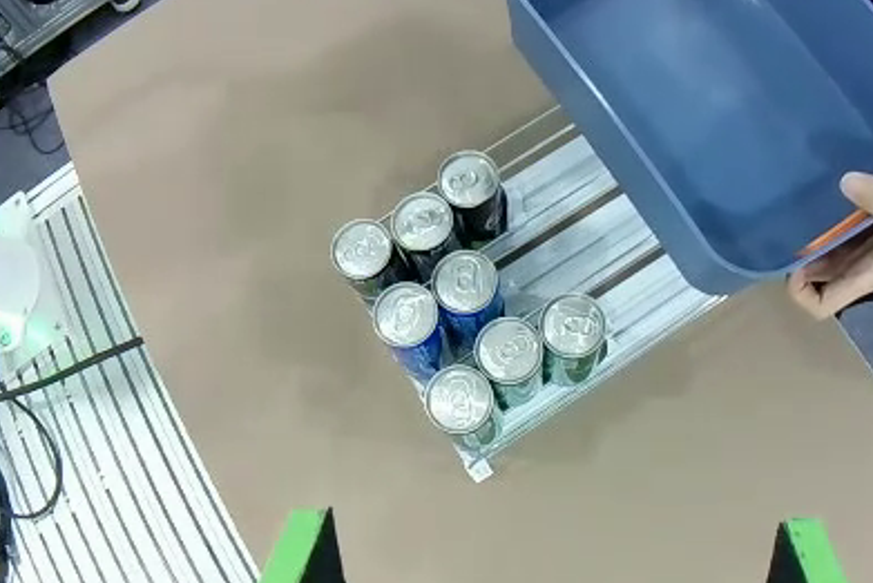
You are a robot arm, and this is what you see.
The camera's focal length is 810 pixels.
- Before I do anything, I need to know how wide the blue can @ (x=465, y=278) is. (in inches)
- 1.8 in.
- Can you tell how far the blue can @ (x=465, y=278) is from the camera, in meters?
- 0.621 m.
